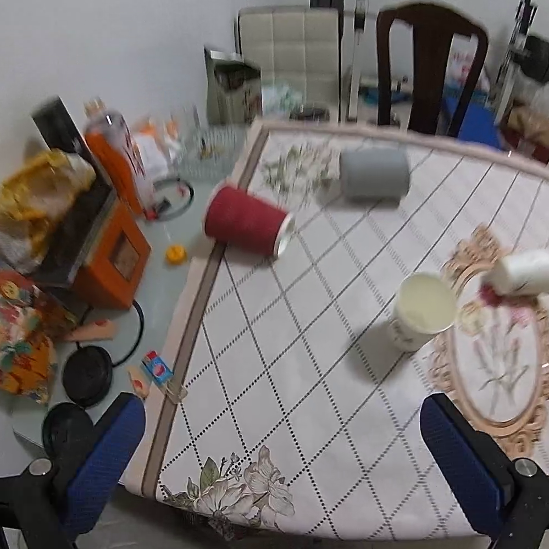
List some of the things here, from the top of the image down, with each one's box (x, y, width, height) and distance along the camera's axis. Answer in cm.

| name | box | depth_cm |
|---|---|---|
| dark wooden chair | [376, 2, 112, 135] | 79.8 |
| white leather chair | [237, 6, 103, 102] | 107.0 |
| orange bottle | [84, 98, 72, 118] | 41.1 |
| gray cup | [340, 147, 71, 53] | 47.8 |
| red paper cup | [203, 184, 91, 73] | 44.4 |
| orange wooden box | [71, 199, 80, 110] | 41.6 |
| white paper cup | [388, 273, 69, 79] | 34.0 |
| black round lid | [62, 346, 51, 62] | 40.7 |
| black round lid | [42, 402, 51, 59] | 37.6 |

